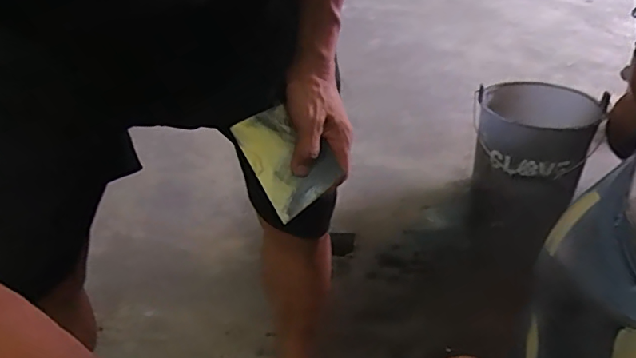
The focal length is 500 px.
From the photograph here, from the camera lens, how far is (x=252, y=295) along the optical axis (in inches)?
45.08

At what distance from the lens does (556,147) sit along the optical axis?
1251 millimetres

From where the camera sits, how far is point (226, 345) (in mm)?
1003

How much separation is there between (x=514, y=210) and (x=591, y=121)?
297mm

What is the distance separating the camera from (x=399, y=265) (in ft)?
3.90

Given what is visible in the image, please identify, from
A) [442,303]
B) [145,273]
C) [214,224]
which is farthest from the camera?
[214,224]

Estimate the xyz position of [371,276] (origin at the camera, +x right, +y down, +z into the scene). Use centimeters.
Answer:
(12.2, 22.5, 115.2)

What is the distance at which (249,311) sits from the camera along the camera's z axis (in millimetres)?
1104

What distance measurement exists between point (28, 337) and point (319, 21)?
0.39m

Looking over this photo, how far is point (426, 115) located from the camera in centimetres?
205.0

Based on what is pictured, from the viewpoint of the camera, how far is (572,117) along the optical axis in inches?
50.87

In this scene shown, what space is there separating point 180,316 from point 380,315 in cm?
43.0

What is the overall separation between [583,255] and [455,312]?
2.526 feet

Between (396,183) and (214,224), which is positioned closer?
(214,224)

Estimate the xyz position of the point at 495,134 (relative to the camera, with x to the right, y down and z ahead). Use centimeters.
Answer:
(46.0, -11.5, 129.8)

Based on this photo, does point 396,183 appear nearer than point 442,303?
No

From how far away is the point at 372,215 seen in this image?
55.15 inches

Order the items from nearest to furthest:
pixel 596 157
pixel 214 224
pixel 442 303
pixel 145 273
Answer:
pixel 442 303 → pixel 145 273 → pixel 214 224 → pixel 596 157

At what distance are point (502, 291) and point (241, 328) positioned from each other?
0.57 meters

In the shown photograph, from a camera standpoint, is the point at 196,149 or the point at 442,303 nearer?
the point at 442,303

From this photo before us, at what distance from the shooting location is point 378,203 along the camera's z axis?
4.764 feet

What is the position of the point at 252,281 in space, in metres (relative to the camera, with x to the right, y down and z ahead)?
(-0.154, 0.242, 1.185)

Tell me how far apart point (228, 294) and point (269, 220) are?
1.867 feet
